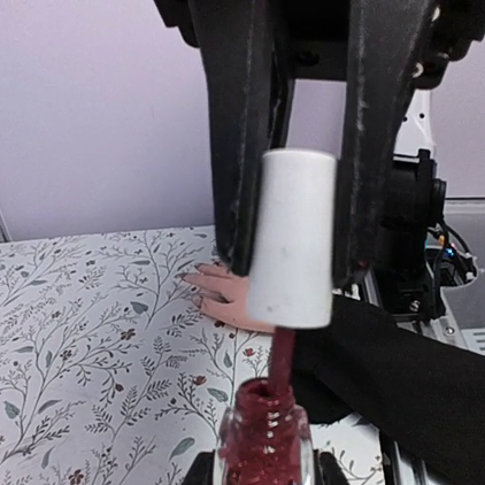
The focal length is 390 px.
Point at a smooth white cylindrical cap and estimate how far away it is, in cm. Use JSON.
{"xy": [291, 287], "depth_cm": 6.6}
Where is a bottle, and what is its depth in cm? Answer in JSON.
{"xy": [262, 466], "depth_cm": 7.0}
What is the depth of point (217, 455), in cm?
7.7
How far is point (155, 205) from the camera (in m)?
0.680
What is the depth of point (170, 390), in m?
0.342
